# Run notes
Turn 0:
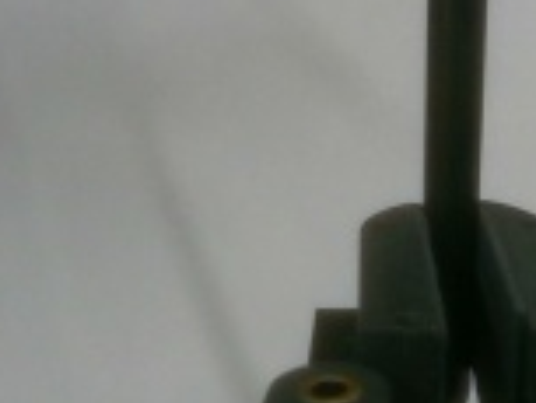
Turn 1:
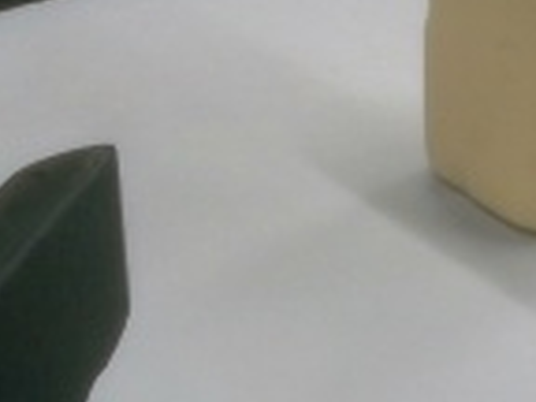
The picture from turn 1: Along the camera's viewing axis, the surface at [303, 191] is 36.6 cm out.
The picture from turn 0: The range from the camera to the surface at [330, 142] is 28.7 cm.
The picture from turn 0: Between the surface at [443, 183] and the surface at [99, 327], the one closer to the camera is the surface at [443, 183].
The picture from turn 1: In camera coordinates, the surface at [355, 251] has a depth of 32.8 cm.
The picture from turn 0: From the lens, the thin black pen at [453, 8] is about 7.8 cm away.
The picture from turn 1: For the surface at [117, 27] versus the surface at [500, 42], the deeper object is the surface at [117, 27].
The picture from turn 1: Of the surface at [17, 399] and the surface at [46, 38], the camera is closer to the surface at [17, 399].
